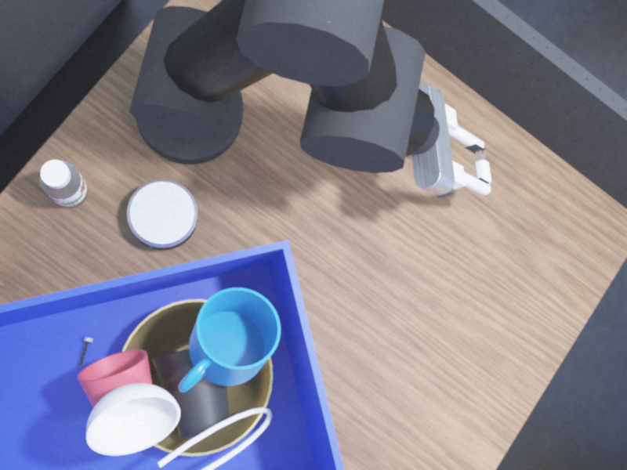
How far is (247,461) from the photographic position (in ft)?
2.85

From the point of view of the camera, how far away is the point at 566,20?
1745mm

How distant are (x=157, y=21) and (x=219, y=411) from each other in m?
0.44

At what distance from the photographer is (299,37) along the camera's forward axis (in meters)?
0.51

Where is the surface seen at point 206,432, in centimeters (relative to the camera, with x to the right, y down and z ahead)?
(-11.8, 21.8, 78.4)

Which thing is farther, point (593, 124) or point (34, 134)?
point (34, 134)

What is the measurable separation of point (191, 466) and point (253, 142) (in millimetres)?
415

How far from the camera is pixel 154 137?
0.88m

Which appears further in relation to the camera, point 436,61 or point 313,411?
point 436,61

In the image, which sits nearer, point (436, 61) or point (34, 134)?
point (436, 61)

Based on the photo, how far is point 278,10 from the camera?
0.50 m

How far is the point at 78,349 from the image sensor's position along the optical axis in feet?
2.81

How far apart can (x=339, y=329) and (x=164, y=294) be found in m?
0.23

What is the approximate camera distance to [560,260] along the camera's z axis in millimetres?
979

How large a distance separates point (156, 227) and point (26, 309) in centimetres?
19.1

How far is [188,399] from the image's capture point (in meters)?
0.79

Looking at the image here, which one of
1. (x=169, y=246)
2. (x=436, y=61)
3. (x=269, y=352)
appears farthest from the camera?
(x=436, y=61)

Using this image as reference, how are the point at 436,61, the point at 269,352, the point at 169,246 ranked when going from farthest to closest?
the point at 436,61
the point at 169,246
the point at 269,352

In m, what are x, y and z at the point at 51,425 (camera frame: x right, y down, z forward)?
(-0.310, 0.226, 0.840)

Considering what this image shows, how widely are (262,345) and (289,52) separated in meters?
0.38

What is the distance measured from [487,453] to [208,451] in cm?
36.3

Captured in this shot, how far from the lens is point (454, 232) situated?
96.0 centimetres

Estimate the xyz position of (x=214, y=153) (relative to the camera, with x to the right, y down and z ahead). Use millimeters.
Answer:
(-124, -103, 890)
